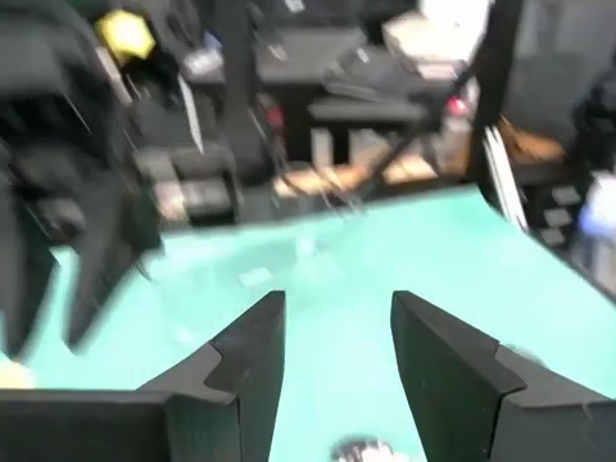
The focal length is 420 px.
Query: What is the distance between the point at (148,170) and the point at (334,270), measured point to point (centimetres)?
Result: 35.3 cm
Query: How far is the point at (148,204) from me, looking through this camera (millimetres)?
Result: 216 mm
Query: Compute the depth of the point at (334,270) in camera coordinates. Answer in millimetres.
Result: 537 mm
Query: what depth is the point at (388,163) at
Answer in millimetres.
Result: 652 mm
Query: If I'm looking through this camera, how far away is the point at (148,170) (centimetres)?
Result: 21.4 cm
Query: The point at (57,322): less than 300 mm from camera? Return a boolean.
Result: false
